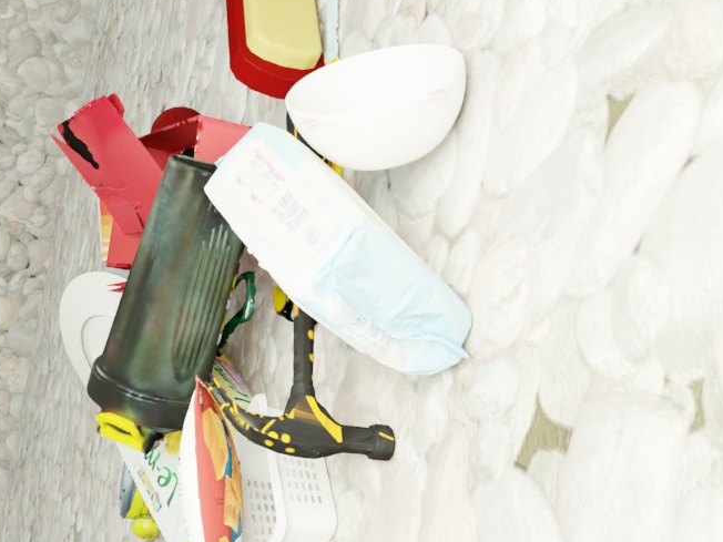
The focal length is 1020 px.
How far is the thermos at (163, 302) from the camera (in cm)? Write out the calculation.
Edges: (214, 164), (114, 437)
True size across the line of sight: about 22.0 cm
Size in pixels = sqrt((214 - 114)^2 + (437 - 164)^2) = 291 px
Depth = focal length * true size / size in pixels = 1020 * 22.0 / 291 = 77.1 cm
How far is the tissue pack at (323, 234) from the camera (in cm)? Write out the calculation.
Edges: (230, 148), (447, 370)
True size across the line of sight: about 18.6 cm
Size in pixels = sqrt((447 - 230)^2 + (370 - 148)^2) = 310 px
Depth = focal length * true size / size in pixels = 1020 * 18.6 / 310 = 61.2 cm
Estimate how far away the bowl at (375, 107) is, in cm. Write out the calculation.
Edges: (291, 125), (466, 81)
True size across the line of sight: about 11.5 cm
Size in pixels = sqrt((466 - 291)^2 + (125 - 81)^2) = 180 px
Depth = focal length * true size / size in pixels = 1020 * 11.5 / 180 = 65.2 cm
